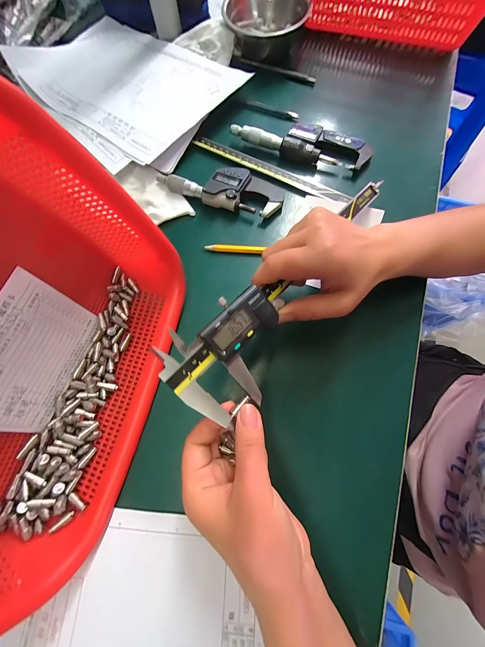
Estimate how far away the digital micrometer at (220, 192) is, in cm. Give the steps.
Opposite edges: (158, 173), (283, 201)
True size ~ 15.8 cm
Size in pixels = sqrt((283 - 158)**2 + (201 - 173)**2) = 128 px
Focal length ~ 250 px
Distance = focal length * true size / size in pixels = 250 * 15.8 / 128 = 30.9 cm
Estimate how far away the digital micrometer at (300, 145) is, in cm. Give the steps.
Opposite edges: (231, 133), (372, 152)
True size ~ 19.1 cm
Size in pixels = sqrt((372 - 231)**2 + (152 - 133)**2) = 142 px
Distance = focal length * true size / size in pixels = 250 * 19.1 / 142 = 33.6 cm
